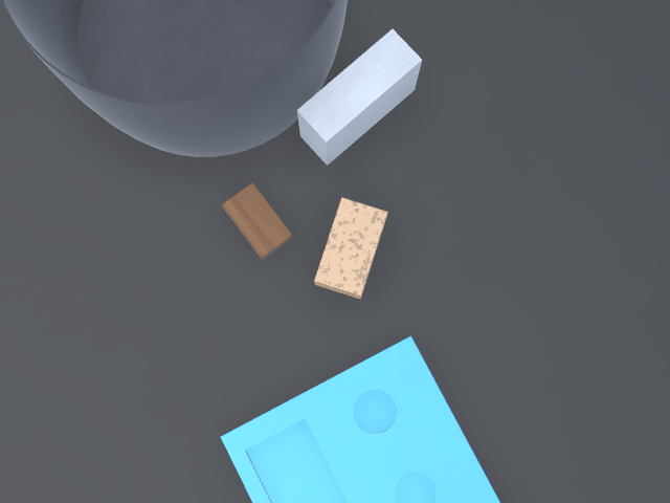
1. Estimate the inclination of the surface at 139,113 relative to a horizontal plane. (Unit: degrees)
89 degrees
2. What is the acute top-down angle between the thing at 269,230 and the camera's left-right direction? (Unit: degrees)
53 degrees
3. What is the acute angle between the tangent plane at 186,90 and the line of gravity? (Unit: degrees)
90 degrees
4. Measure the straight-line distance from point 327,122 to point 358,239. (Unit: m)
0.097 metres
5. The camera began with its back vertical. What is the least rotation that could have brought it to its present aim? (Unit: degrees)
81 degrees
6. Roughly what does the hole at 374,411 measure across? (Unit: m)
0.034 metres
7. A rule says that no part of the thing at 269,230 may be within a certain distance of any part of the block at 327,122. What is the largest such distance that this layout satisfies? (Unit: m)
0.057 metres
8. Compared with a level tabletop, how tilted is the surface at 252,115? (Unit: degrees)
88 degrees
